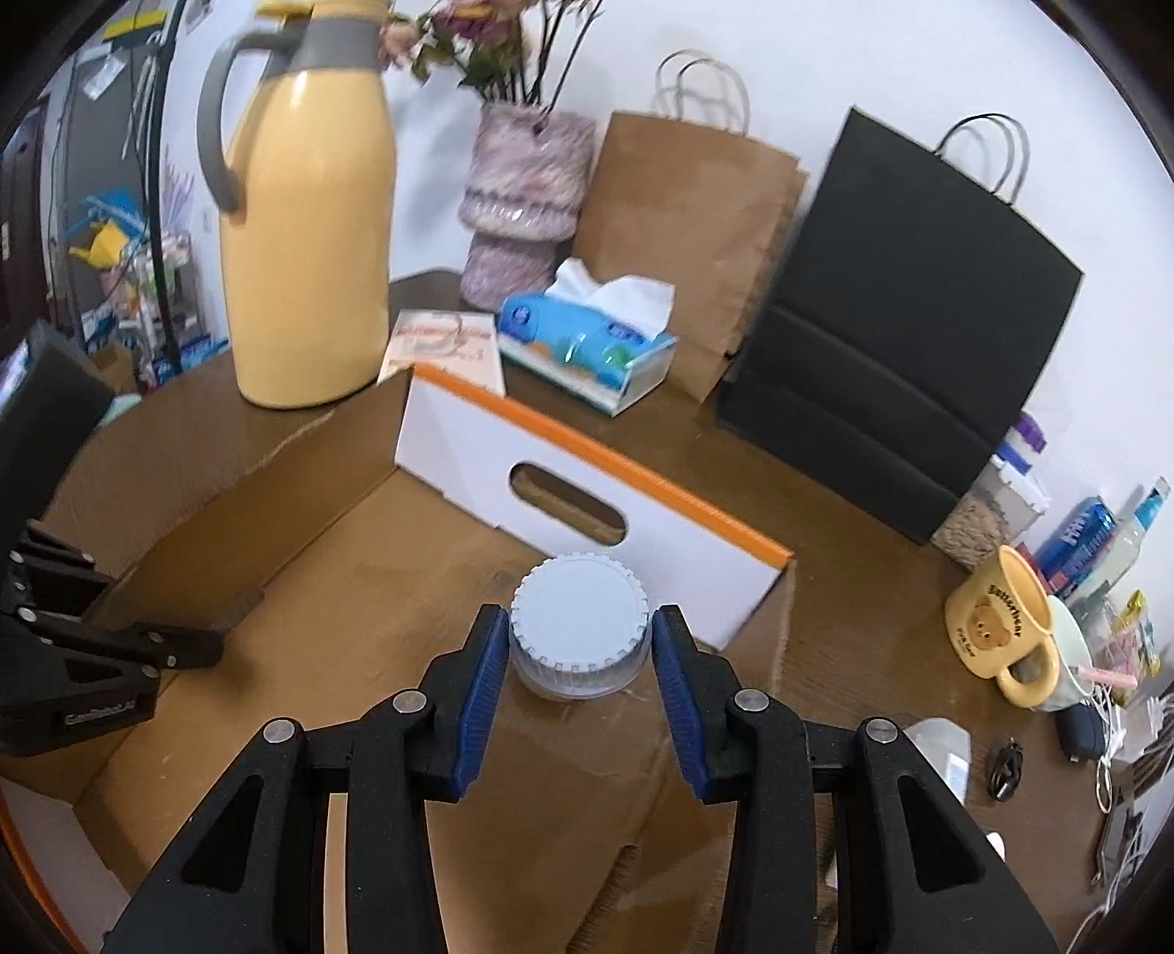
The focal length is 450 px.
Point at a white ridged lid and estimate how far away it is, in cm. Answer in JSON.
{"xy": [580, 607], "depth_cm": 11.6}
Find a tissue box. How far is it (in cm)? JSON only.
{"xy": [593, 356], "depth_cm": 33.9}
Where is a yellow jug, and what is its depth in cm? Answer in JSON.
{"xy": [303, 183], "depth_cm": 18.1}
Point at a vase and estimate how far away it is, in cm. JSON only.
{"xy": [532, 157], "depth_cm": 33.2}
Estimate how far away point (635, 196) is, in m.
0.366
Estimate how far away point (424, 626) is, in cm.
19.8
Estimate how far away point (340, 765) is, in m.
0.062
